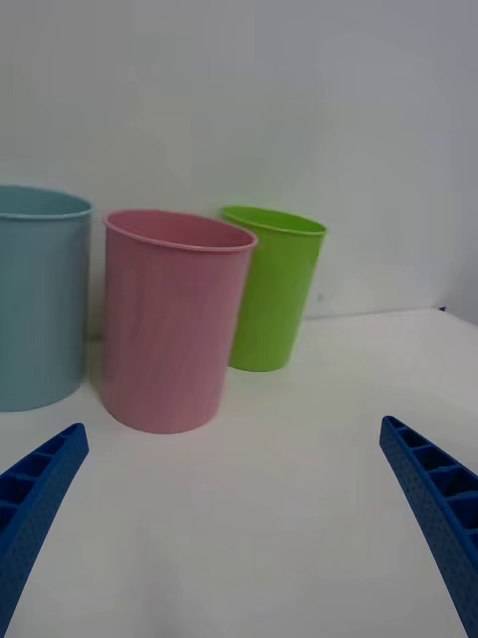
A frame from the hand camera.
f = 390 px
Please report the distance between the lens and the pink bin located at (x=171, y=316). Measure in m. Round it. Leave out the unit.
0.38

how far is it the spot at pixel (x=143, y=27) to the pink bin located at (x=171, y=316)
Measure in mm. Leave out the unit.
362

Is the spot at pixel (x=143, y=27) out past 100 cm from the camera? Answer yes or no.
no

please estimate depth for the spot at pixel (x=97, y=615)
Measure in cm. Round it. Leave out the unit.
26

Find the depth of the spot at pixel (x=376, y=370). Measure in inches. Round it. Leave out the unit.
27

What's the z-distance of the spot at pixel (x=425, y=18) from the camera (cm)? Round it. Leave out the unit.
65

